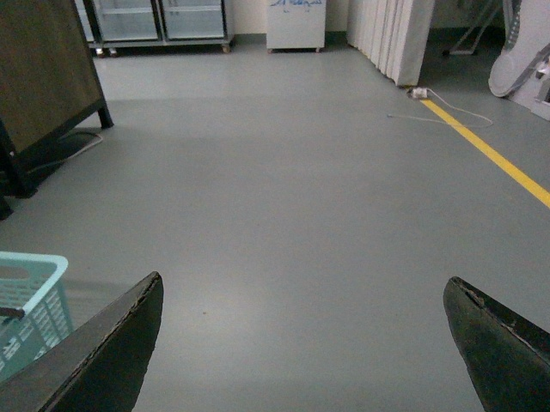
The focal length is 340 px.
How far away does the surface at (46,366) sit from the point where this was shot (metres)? The surface at (46,366) has a depth from the camera of 0.064 m.
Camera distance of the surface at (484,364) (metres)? Measured from the camera, the surface at (484,364) is 0.083 m away.
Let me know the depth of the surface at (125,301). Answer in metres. The surface at (125,301) lies at roughly 0.083 m from the camera.
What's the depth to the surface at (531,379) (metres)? The surface at (531,379) sits 0.070 m from the camera.
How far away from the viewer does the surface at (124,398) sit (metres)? Measured from the camera, the surface at (124,398) is 0.079 m away.
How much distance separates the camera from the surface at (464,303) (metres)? Relative to the camera, the surface at (464,303) sits at a depth of 0.090 m.
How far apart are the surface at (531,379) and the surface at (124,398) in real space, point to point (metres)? The vector from the surface at (531,379) to the surface at (124,398) has a length of 0.089 m.
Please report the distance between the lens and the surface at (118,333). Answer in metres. As far as I can tell, the surface at (118,333) is 0.074 m from the camera.
